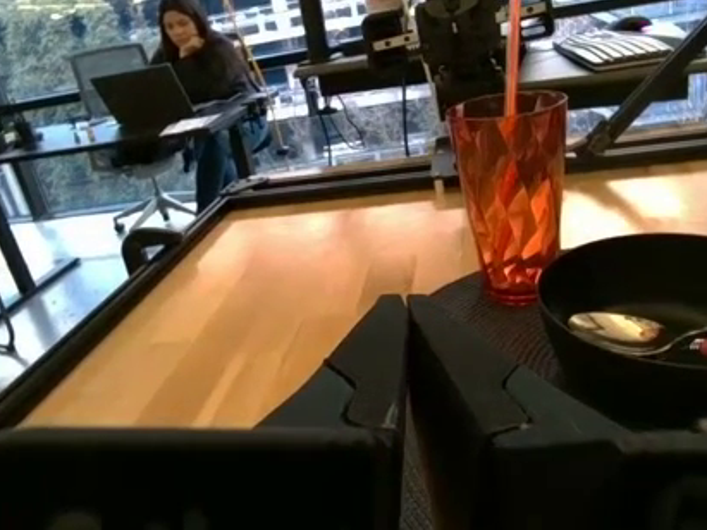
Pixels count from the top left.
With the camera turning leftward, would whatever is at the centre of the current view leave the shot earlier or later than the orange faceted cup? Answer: Later
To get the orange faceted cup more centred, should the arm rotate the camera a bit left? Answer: No
